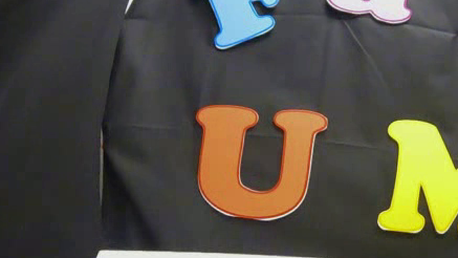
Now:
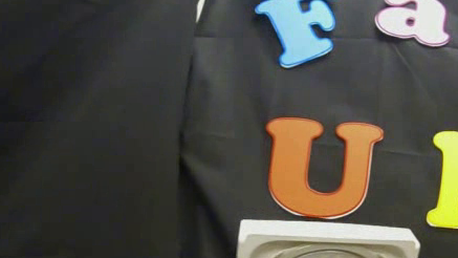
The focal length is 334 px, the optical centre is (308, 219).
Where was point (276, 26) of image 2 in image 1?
[213, 4]
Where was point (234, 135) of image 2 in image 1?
[161, 126]
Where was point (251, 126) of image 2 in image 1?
[179, 115]
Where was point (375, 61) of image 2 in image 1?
[323, 40]
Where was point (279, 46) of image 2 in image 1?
[215, 26]
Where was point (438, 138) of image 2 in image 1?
[394, 128]
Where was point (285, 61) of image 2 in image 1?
[220, 42]
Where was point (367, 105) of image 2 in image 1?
[311, 90]
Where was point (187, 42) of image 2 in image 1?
[115, 26]
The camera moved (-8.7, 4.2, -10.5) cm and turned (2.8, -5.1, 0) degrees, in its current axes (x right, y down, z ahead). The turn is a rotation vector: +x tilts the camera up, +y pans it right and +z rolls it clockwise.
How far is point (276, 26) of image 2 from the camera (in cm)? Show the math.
Match in image 1: (213, 4)
Lens distortion: too large to triangulate
Depth ≈ 82.8 cm
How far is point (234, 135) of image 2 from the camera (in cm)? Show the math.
Match in image 1: (161, 126)
Lens distortion: too large to triangulate
Depth ≈ 87.0 cm
